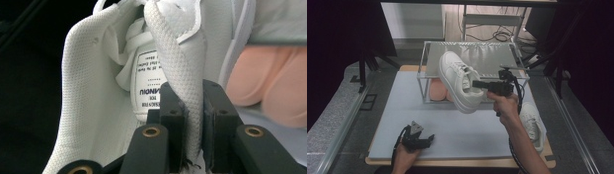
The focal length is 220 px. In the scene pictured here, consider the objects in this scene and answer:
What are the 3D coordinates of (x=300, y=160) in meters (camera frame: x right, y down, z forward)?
(0.196, 0.098, 0.270)

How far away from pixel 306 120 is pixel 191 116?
259 mm

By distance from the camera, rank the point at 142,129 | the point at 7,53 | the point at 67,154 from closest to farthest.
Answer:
the point at 142,129 → the point at 67,154 → the point at 7,53

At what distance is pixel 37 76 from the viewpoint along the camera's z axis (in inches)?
44.78

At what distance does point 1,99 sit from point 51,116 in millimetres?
240

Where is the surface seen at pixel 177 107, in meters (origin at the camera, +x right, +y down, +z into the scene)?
(0.009, 0.008, 0.084)

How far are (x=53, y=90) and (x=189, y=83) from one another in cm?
122.8

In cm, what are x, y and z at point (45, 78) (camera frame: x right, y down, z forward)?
(-55.7, -4.4, 116.0)

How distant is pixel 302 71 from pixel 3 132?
1.285 metres

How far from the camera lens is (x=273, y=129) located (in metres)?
0.316

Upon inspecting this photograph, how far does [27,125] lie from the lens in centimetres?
116.2

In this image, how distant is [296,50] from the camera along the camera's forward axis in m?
0.323

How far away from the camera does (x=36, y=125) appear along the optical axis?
1.182 m

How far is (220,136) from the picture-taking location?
0.247ft

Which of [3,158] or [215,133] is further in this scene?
[3,158]

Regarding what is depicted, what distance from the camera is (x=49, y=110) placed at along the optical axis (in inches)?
47.25

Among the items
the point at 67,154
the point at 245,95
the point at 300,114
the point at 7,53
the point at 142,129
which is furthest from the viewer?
the point at 7,53

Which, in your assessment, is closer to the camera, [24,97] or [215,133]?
[215,133]

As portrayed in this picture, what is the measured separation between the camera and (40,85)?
3.788ft

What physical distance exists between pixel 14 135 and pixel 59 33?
1.840 feet

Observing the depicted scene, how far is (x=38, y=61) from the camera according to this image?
112.4 centimetres

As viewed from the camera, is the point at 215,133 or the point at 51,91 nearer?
the point at 215,133

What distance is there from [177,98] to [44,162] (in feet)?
4.474
